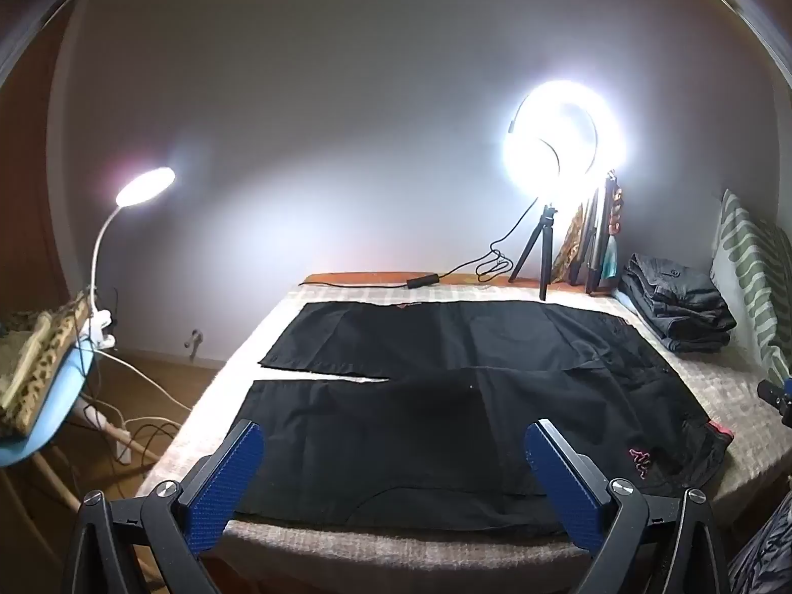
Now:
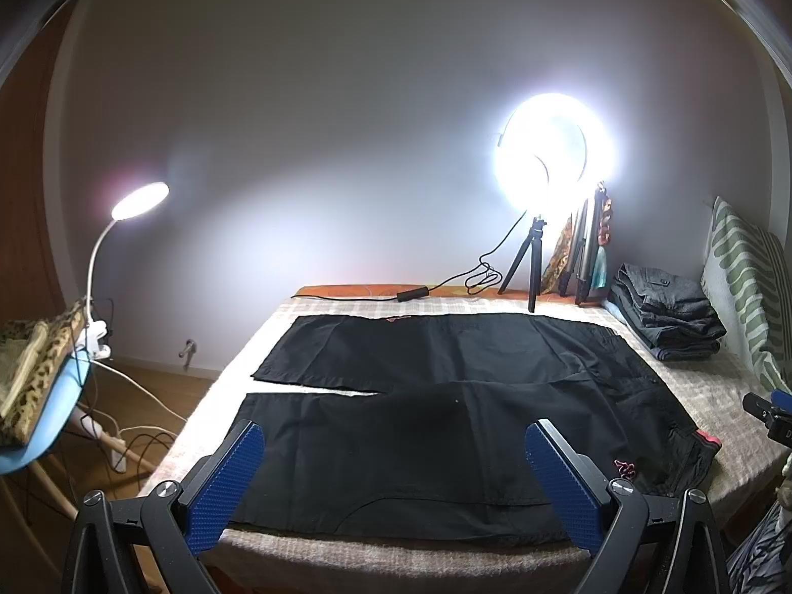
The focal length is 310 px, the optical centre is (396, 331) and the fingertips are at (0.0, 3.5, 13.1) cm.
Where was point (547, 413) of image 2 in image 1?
[562, 401]
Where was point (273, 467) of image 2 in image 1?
[281, 456]
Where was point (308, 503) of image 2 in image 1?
[317, 492]
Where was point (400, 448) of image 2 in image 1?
[413, 435]
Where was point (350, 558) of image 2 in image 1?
[361, 550]
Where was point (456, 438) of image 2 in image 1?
[471, 424]
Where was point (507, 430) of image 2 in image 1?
[524, 417]
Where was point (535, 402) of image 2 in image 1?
[550, 390]
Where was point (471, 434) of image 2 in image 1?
[486, 421]
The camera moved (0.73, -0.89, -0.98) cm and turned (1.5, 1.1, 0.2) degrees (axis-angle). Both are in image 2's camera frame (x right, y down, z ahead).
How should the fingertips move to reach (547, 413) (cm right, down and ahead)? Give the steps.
In image 1: (562, 401)
Lens distortion: too large to triangulate
Depth by eye ≈ 31.5 cm
Right of the camera ≈ 17.2 cm
Down from the camera ≈ 9.4 cm
Offset = (right, down, depth) - fingertips = (17.2, 9.4, 31.5) - (0.0, 3.5, 13.1) = (17.2, 5.9, 18.4) cm
Would the fingertips close on that exact spot? no
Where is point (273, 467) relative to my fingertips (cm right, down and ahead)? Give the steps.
In image 1: (281, 456)
Lens distortion: too large to triangulate
Depth by eye ≈ 28.2 cm
Right of the camera ≈ -12.8 cm
Down from the camera ≈ 14.2 cm
Offset = (right, down, depth) - fingertips = (-12.8, 14.2, 28.2) - (0.0, 3.5, 13.1) = (-12.8, 10.7, 15.1) cm
Would the fingertips close on that exact spot? no
